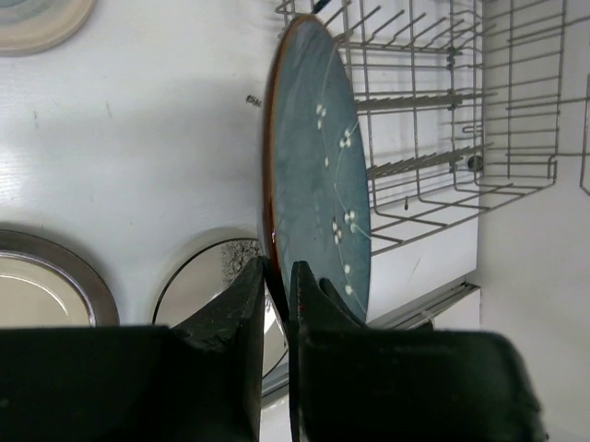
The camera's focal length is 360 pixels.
As far as I can tell, point x=132, y=68 is 37.7 centimetres from the camera.
Of the two, point x=454, y=23 and point x=158, y=313, the farther is point x=454, y=23.
Comparing point x=412, y=193 with point x=64, y=266, the nearer to the camera is point x=64, y=266.
The distance of point x=64, y=266 from point x=158, y=313 is about 11.6 centimetres.
